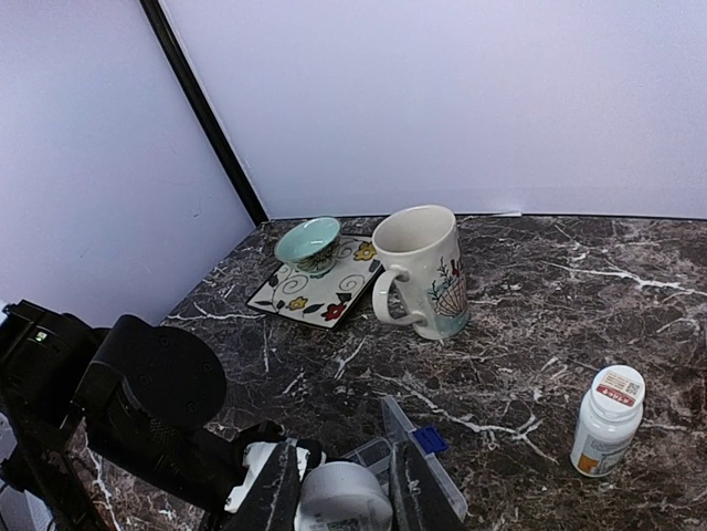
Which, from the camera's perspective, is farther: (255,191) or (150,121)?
(255,191)

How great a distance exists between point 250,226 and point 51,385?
84.5 cm

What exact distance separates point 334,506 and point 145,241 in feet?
2.698

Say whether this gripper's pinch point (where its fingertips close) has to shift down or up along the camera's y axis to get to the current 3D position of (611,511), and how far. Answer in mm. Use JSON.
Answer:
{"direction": "down", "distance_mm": 146}

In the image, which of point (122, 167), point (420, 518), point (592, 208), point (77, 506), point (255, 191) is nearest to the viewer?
point (420, 518)

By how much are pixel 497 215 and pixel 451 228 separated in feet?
1.025

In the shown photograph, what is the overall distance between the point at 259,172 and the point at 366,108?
367mm

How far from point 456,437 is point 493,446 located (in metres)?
0.038

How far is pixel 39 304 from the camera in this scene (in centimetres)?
56.7

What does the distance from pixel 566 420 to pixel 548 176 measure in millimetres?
394

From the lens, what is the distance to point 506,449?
0.979 ft

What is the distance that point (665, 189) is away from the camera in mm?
423

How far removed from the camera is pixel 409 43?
1.698 feet

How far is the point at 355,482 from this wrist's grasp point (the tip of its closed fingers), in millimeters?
22

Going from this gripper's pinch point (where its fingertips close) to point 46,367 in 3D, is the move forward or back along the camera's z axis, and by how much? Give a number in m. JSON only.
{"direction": "forward", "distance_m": 0.081}

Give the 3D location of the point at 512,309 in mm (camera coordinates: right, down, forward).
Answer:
(207, 52, 431)

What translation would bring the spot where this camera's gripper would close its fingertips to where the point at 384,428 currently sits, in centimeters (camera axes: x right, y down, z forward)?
(4.3, 11.7, 27.6)

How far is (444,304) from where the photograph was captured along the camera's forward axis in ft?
1.320

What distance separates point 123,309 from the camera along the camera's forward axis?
0.715 m

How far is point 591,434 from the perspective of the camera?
0.691 ft

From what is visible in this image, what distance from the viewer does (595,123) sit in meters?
0.437

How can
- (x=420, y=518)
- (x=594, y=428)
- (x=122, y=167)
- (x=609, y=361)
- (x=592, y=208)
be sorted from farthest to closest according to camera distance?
(x=122, y=167), (x=592, y=208), (x=609, y=361), (x=594, y=428), (x=420, y=518)

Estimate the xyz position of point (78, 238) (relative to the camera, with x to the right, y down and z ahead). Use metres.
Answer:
(-0.532, -0.056, 0.633)

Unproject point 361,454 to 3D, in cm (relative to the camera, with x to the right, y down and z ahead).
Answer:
(1.9, 18.9, 35.0)

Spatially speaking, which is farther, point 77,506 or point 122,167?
point 122,167

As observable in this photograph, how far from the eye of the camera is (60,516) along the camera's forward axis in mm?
363
